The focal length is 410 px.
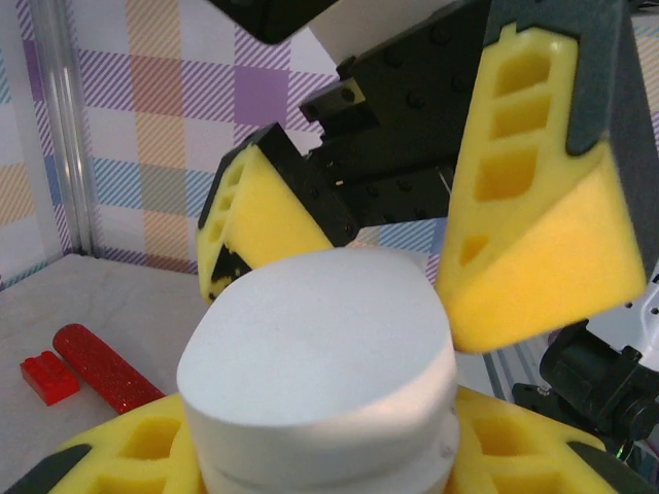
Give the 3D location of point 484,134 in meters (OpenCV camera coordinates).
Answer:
(0.031, -0.022, 0.077)

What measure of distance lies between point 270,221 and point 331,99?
5.3cm

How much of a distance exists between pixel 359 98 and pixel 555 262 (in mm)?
105

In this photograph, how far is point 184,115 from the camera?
66.9 centimetres

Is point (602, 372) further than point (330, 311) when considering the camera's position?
Yes

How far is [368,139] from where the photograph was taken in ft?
0.501

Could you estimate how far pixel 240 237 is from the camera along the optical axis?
0.141 m

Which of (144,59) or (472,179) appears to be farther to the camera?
(144,59)

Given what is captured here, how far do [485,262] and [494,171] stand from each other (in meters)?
0.020

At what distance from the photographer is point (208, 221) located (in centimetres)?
15.3

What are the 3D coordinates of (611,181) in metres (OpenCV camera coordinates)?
(0.044, -0.010, 0.061)

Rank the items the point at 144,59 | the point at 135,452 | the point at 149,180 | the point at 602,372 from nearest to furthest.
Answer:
the point at 135,452 → the point at 602,372 → the point at 144,59 → the point at 149,180

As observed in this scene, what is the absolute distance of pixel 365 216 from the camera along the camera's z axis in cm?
18.0

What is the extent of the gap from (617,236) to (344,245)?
121 millimetres

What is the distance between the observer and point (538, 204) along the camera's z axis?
6.4cm

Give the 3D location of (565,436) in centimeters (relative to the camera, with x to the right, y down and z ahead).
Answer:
(3.8, 3.0, 6.3)

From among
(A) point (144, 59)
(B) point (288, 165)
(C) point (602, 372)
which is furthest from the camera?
(A) point (144, 59)

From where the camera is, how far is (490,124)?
77 mm

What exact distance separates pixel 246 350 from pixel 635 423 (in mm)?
399

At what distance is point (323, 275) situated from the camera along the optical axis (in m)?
0.078

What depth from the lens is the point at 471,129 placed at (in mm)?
81

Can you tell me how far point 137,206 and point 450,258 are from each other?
2.541 ft
